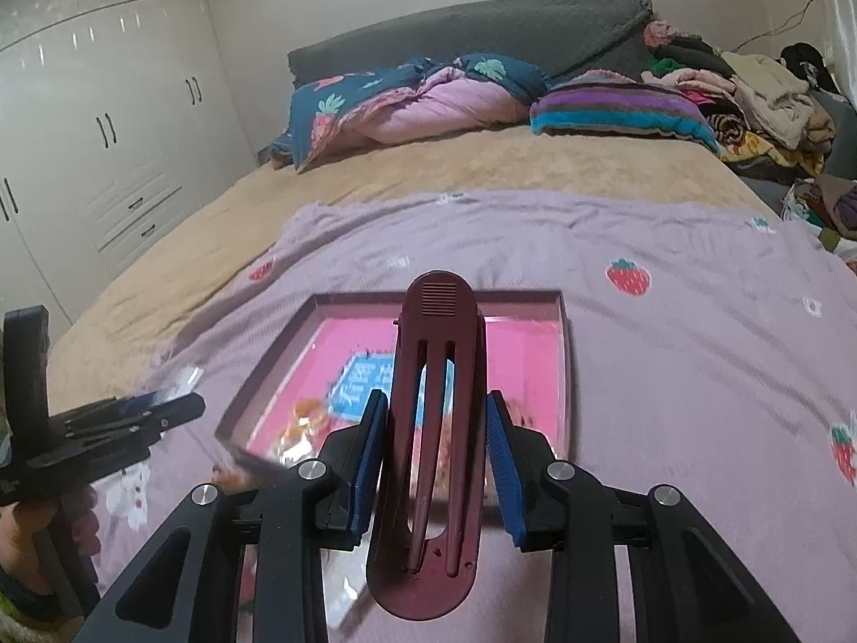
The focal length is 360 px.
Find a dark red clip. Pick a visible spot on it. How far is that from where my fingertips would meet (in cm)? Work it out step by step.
Where the fingertips would meet: pixel (438, 411), depth ≈ 12.9 cm
Dark red clip: pixel (416, 578), depth ≈ 8.3 cm
Forward = object depth − fingertip depth = 8.3 − 12.9 = -4.6 cm
Right of the fingertips ≈ -0.6 cm
Down from the fingertips ≈ 4.0 cm
Distance = √(forward² + right² + down²) = √((-4.6)² + (-0.6)² + 4.0²) = 6.1 cm
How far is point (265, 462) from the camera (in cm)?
26.0
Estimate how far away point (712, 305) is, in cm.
32.7
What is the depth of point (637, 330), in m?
0.331
